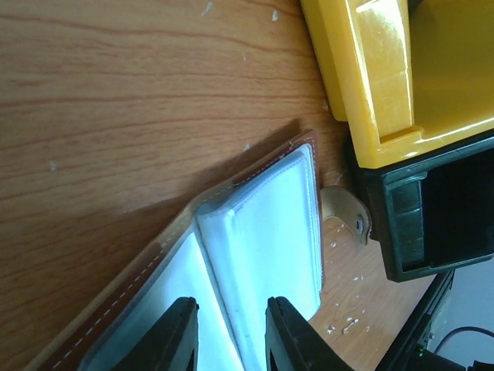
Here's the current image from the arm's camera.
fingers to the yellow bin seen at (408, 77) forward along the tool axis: 6.9 cm
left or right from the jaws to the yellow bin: Right
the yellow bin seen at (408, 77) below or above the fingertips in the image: Above
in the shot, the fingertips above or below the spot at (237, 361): Above
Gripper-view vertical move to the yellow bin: Up
